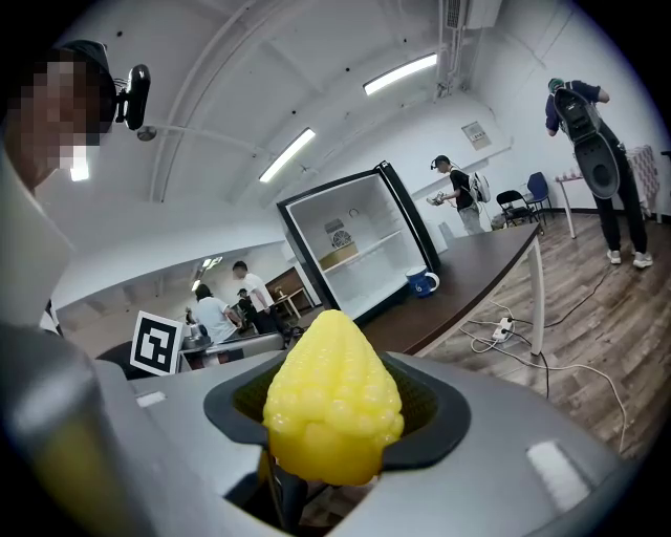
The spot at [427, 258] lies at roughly 22.1 in from the camera.
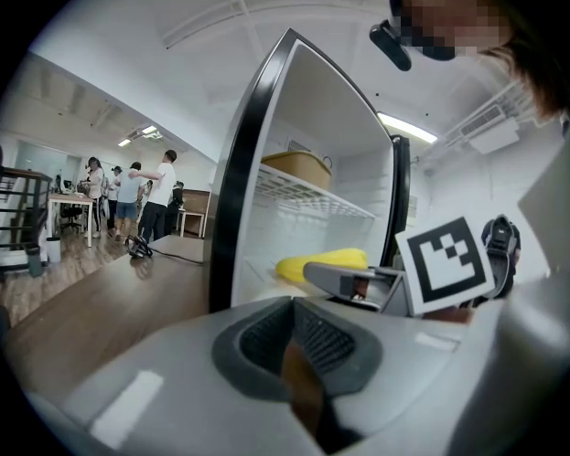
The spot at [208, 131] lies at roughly 94.1 in from the camera.
